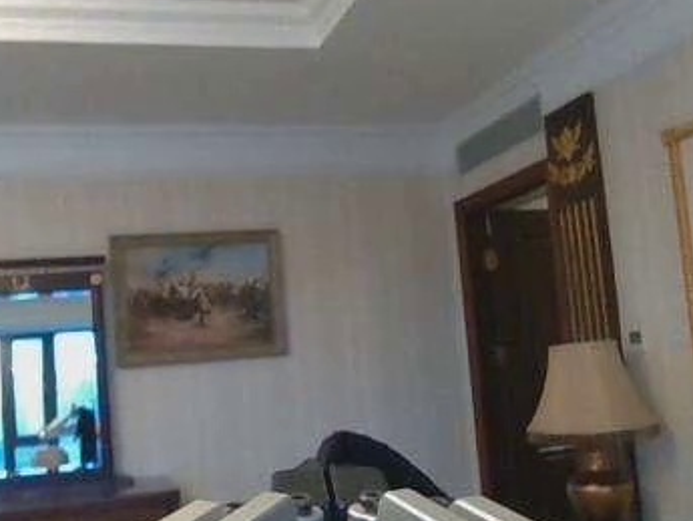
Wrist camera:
I'd like to know which is nearer the camera: the spot at column 659, row 477 or the spot at column 376, row 361.

spot at column 659, row 477

Please tell me the depth of the spot at column 497, row 326 as seen from the camera. Measure in meters. Leave out the unit.

4.01

What is the depth value of the spot at column 515, row 278, in meters? Leave out the unit.

3.93

How far is the spot at column 577, row 290 from where the picture was taken, in meters? Leave out the unit.

3.19

Give an estimate of the distance between the spot at column 659, row 477 and the spot at column 376, row 361. Measure in meters. Leave out the unit.

1.48

Please tell me the depth of the spot at column 487, row 89 as seen from the camera. Measure in meters. Leave out the unit.

3.71

Estimate how far from the lens the spot at column 15, row 161 is. Measure in meters. Leave out the unit.

3.47

